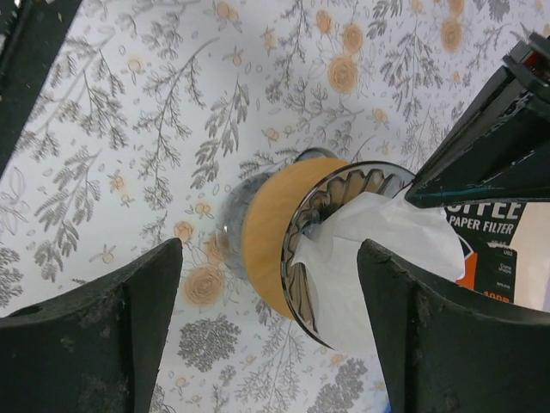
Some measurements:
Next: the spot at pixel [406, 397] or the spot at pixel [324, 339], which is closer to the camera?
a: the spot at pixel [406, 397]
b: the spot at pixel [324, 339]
a
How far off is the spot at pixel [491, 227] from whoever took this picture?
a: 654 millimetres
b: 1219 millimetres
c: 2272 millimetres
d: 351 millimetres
d
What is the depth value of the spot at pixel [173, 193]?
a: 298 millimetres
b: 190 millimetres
a
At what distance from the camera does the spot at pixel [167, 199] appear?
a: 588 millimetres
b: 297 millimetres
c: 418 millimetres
b
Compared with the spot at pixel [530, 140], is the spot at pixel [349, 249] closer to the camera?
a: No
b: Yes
a
